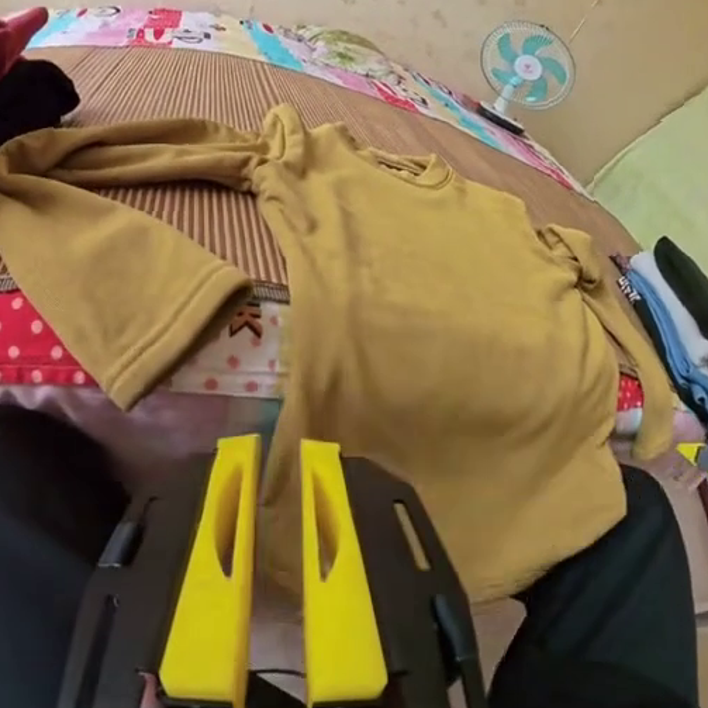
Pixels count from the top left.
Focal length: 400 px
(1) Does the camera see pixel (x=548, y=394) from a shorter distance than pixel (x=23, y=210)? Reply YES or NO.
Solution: NO
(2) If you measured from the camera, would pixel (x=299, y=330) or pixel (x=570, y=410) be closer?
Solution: It looks like pixel (x=299, y=330) is nearer.
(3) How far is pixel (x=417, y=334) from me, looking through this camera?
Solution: About 0.317 meters from the camera.
